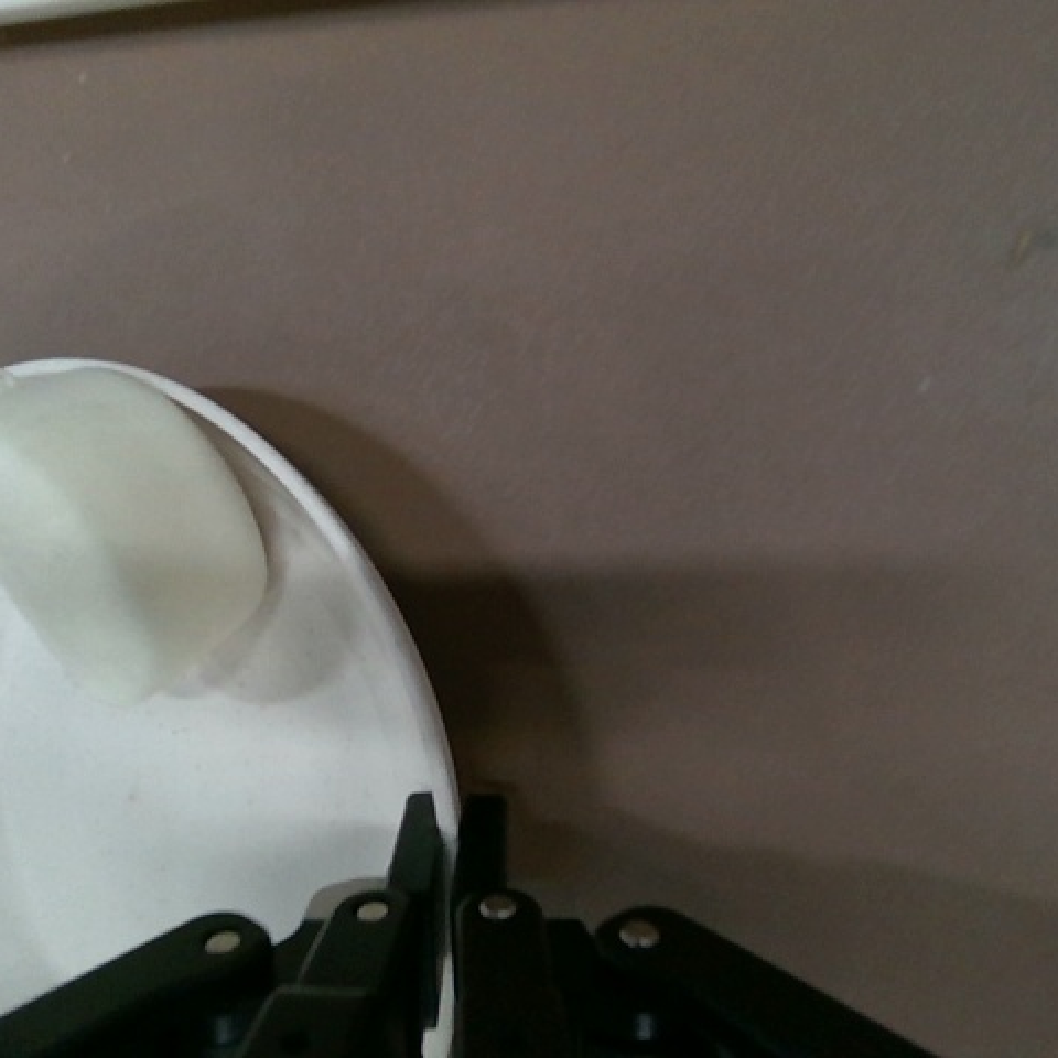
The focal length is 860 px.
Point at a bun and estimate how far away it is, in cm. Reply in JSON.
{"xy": [102, 530], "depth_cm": 13.8}
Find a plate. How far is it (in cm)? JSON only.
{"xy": [67, 882], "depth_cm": 19.6}
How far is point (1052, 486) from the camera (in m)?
0.129
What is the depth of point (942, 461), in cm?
13.4
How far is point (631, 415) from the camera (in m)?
0.154
